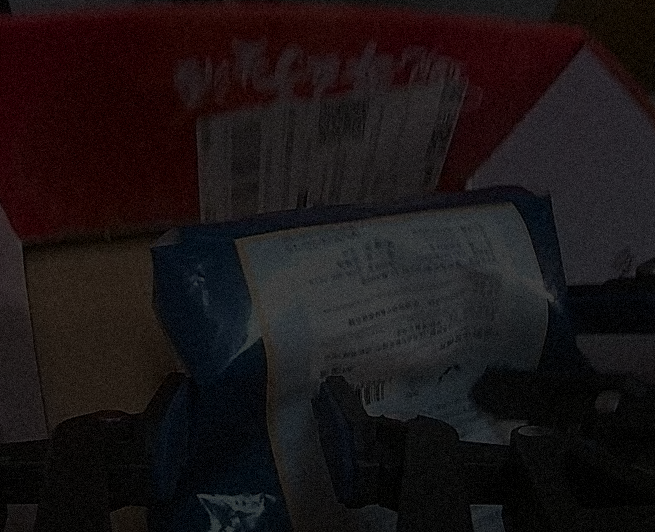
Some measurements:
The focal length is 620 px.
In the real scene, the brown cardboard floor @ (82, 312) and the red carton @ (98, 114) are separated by 87 mm, point to point.
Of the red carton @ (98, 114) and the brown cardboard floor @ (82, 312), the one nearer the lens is the red carton.
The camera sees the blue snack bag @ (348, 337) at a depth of 151 mm.
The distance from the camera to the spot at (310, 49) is 228 mm.
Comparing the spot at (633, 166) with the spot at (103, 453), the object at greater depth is the spot at (633, 166).
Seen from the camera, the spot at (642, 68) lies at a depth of 704 mm.
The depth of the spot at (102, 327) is 248 mm.
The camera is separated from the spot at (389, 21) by 232 mm.
